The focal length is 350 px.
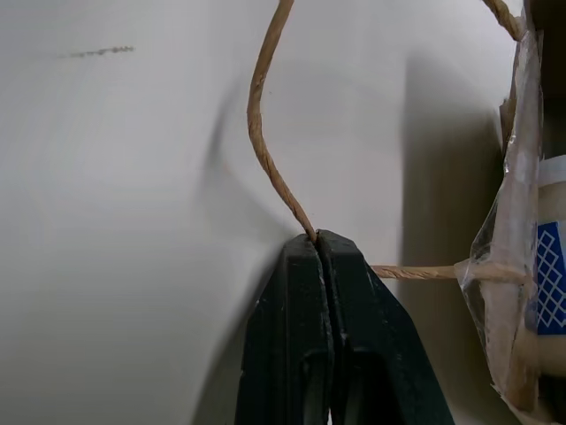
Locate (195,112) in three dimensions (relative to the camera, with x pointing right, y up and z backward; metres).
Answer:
(-0.023, 0.028, -0.096)

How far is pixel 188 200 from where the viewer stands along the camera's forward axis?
9.0 cm

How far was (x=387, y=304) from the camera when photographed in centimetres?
6.7

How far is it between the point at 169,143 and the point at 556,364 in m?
0.118

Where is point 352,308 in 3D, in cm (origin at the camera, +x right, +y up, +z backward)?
(1.4, -1.8, -6.4)

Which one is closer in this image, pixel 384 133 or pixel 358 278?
pixel 358 278

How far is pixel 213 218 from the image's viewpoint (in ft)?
0.302

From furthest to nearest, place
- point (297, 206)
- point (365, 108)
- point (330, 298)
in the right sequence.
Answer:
point (365, 108) > point (297, 206) > point (330, 298)

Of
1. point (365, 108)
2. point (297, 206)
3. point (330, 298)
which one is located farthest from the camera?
point (365, 108)

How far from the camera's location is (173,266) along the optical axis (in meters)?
0.084

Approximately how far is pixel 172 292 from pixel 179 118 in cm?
4.6

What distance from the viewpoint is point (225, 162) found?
0.322ft

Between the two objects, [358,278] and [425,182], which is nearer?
[358,278]

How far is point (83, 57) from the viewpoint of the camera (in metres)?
0.086

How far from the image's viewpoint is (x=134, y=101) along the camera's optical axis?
8.9 centimetres

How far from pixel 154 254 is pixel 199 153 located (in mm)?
30

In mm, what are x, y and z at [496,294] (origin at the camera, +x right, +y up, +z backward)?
(53, -20, -83)

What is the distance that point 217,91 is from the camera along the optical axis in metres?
0.102

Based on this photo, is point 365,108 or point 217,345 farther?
point 365,108

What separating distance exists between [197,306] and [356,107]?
0.098 m

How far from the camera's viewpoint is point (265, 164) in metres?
0.102

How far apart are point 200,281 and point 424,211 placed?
0.096m

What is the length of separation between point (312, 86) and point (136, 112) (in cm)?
6.2
